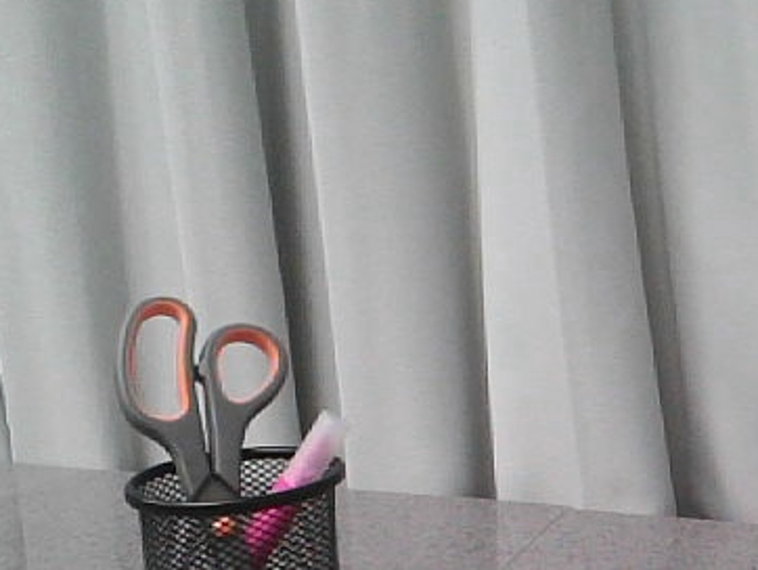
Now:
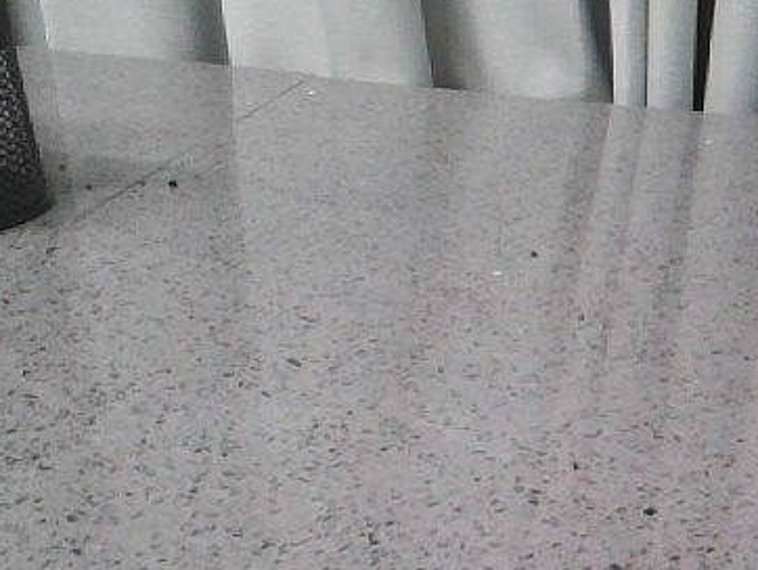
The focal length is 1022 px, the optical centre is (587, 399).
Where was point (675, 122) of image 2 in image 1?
out of view
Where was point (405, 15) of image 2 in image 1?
[652, 453]
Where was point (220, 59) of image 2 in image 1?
[489, 494]
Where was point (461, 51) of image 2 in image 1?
[704, 479]
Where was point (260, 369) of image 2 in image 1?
out of view
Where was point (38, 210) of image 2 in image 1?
out of view
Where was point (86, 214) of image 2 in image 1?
out of view
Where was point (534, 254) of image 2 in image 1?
out of view
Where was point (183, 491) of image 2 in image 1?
out of view
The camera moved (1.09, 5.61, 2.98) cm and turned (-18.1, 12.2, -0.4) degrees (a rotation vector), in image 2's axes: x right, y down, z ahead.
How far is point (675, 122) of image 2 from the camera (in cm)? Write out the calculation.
In image 1: out of view, so can't triangulate
Estimated depth ~ 60.5 cm
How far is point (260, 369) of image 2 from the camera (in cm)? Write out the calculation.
In image 1: out of view, so can't triangulate
Estimated depth ~ 31.2 cm
